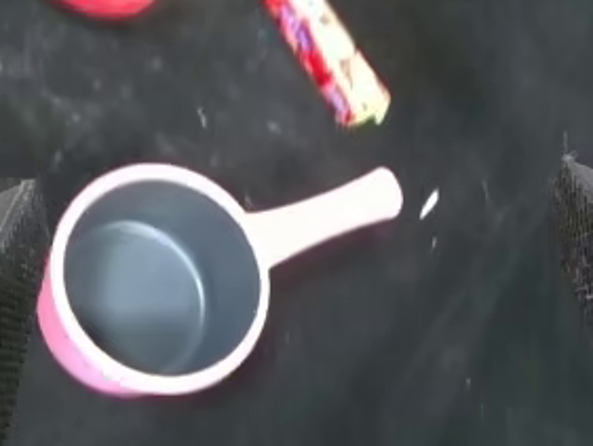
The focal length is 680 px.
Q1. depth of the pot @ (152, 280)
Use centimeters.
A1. 31.0 cm

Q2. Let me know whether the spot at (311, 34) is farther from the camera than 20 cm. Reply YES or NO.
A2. YES

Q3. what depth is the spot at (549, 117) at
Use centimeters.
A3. 49.6 cm

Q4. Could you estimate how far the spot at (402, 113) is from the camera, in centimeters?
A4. 42.5 cm

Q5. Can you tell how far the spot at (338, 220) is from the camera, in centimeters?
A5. 30.2 cm

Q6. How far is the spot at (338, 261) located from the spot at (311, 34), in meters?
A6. 0.129 m

